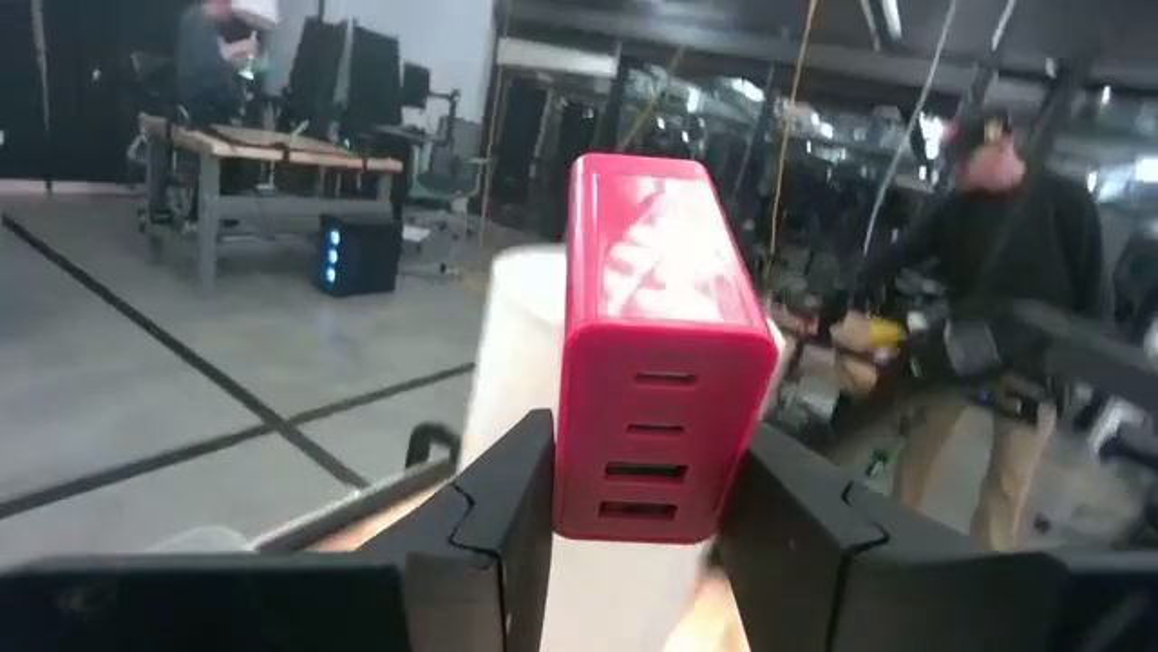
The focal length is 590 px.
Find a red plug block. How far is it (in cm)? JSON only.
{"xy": [670, 350], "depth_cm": 7.3}
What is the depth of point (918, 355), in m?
0.553
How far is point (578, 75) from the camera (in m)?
4.793
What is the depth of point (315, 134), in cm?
381.7
